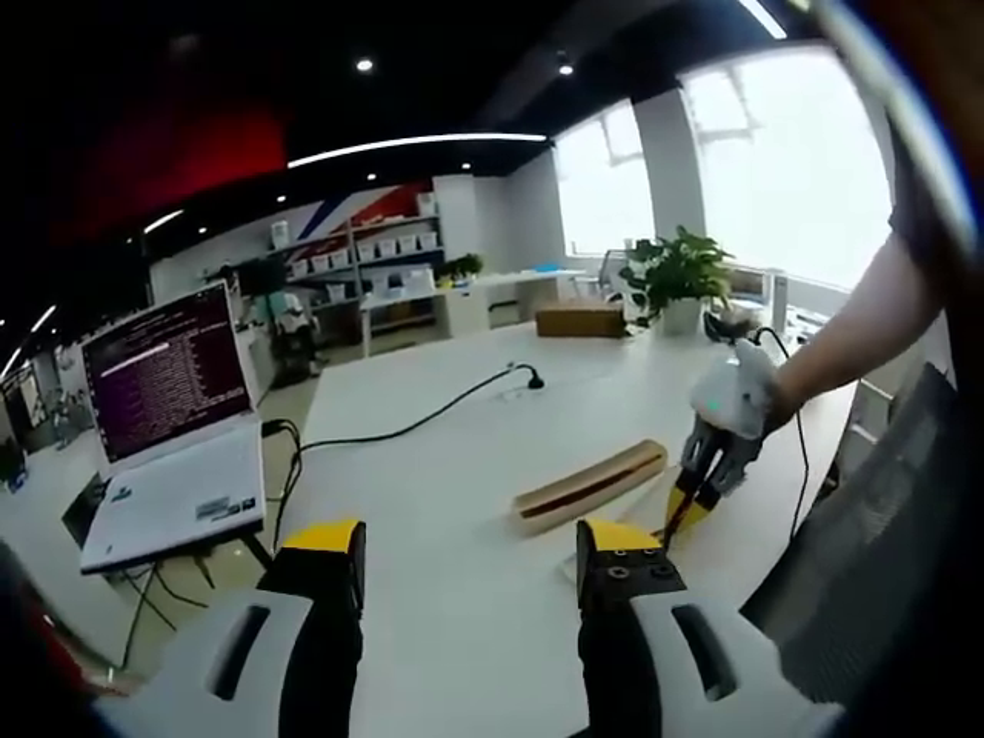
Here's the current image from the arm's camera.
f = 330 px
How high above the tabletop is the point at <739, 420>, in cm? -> It's 17.8 centimetres up.
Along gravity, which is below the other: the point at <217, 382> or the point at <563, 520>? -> It's the point at <563, 520>.
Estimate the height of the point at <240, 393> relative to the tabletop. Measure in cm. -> Its height is 17.7 centimetres.
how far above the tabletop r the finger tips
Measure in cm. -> The tips are 21.9 centimetres up.
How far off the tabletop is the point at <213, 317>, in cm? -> It's 31.2 centimetres up.
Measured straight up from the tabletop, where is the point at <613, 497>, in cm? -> Its height is 0.0 centimetres.
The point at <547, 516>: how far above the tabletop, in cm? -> Its height is 1.6 centimetres.
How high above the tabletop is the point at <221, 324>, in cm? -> Its height is 29.5 centimetres.
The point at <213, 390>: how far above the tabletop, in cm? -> Its height is 19.9 centimetres.
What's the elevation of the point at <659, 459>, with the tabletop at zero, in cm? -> Its height is 1.9 centimetres.
